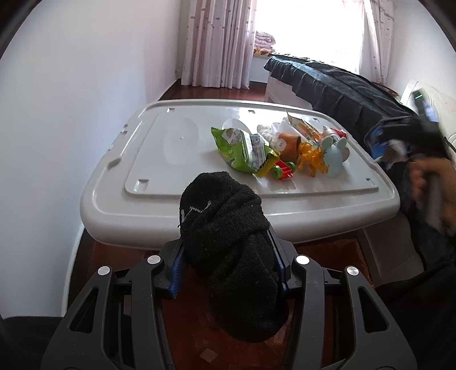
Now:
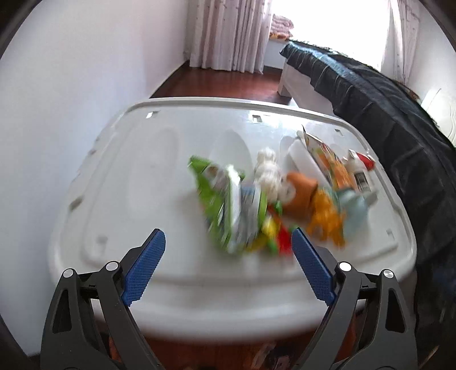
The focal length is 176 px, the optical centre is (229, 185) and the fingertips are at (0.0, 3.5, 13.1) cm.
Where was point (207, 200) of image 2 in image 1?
[227, 151]
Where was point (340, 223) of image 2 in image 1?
[320, 153]
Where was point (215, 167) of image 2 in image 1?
[231, 129]
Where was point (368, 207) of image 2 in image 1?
[343, 157]
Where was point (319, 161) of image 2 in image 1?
[301, 130]
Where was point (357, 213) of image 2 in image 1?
[333, 153]
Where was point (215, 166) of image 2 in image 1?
[230, 128]
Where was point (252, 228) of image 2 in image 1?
[261, 157]
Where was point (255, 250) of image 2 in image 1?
[264, 176]
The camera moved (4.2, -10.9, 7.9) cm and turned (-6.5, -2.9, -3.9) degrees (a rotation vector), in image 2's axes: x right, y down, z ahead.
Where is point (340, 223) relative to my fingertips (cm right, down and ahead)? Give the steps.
Match in image 1: (320, 153)
Lens distortion: too large to triangulate
Estimated depth ≈ 15.9 cm
Right of the camera ≈ 12.0 cm
Down from the camera ≈ 4.1 cm
From the fingertips = (right, down, depth) − fingertips = (12.0, 4.1, 15.9) − (0.0, 3.5, 13.1) = (12.0, 0.6, 2.8) cm
Is that point where the fingertips would close? no
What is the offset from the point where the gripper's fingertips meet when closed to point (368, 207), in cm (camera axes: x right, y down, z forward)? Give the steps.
Match in image 1: (343, 157)
Lens distortion: too large to triangulate
Estimated depth ≈ 18.6 cm
Right of the camera ≈ 19.2 cm
Down from the camera ≈ 3.0 cm
From the fingertips = (right, down, depth) − fingertips = (19.2, 3.0, 18.6) − (0.0, 3.5, 13.1) = (19.2, -0.5, 5.5) cm
Is that point where the fingertips would close? no
